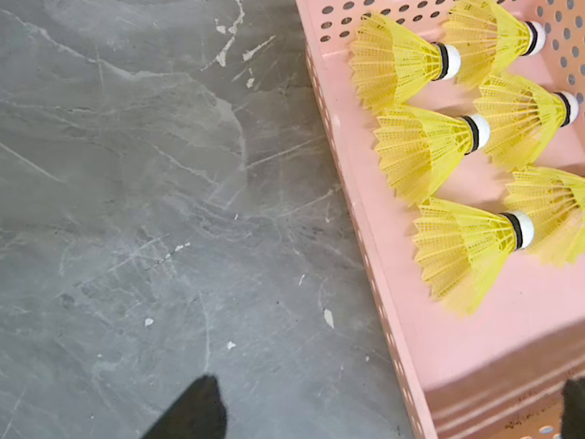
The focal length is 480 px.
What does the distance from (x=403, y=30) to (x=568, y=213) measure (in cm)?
16.1

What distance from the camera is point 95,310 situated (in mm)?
320

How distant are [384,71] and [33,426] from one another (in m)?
0.28

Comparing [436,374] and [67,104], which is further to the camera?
[67,104]

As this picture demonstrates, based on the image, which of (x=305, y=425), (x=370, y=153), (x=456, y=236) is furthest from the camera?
(x=370, y=153)

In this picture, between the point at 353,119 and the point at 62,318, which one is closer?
the point at 62,318

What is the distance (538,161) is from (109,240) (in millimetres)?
299

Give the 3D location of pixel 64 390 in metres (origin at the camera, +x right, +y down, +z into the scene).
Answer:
(-0.120, 0.084, 0.313)

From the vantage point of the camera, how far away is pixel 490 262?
289 mm

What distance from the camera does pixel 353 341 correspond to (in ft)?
1.04

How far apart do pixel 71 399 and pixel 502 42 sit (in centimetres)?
33.3

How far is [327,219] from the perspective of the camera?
13.06 inches

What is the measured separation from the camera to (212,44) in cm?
35.2

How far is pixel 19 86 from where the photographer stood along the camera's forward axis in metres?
0.34

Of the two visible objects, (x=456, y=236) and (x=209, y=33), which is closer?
(x=456, y=236)

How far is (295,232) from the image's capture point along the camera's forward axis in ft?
1.08

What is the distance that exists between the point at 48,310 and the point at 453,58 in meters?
0.30

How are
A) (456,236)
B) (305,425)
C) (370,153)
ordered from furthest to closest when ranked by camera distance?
1. (370,153)
2. (305,425)
3. (456,236)

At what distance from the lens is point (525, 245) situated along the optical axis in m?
0.31

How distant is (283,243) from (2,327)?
0.523 feet

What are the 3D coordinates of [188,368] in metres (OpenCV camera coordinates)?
(-0.056, 0.078, 0.315)

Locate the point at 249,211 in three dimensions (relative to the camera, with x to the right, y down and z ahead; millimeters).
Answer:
(-25, -7, 332)

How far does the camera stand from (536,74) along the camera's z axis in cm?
35.1
